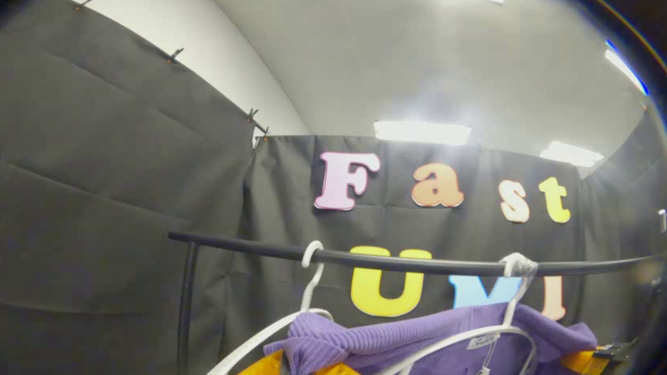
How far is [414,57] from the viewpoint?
1.942 metres

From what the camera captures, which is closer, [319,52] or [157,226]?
[157,226]

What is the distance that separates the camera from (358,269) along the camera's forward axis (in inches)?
37.48

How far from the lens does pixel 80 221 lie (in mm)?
415

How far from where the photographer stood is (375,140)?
4.274 ft

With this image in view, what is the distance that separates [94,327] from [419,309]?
111.9 centimetres

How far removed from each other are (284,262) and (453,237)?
0.720m

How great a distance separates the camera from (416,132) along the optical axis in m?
2.895

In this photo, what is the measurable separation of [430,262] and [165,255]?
0.789m

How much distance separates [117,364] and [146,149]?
0.828 m

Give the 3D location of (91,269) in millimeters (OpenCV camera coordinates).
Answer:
(-634, 225, 414)

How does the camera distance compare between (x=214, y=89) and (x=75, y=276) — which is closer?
(x=75, y=276)

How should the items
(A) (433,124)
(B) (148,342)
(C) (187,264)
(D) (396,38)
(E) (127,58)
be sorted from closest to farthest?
(C) (187,264) → (B) (148,342) → (E) (127,58) → (D) (396,38) → (A) (433,124)

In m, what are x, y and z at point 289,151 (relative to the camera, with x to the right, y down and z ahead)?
(-0.223, -0.214, 1.297)

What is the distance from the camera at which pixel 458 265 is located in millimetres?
255

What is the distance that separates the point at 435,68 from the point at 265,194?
2036 millimetres

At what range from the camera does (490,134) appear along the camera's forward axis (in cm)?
267.9

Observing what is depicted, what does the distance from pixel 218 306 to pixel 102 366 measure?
526 millimetres

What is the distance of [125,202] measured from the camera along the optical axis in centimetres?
57.9

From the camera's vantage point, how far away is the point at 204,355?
652mm

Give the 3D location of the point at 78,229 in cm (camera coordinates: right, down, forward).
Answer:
(-65.4, 9.6, 40.6)

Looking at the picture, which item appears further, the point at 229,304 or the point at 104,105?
the point at 229,304

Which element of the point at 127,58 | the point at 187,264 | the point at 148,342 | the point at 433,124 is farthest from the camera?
the point at 433,124
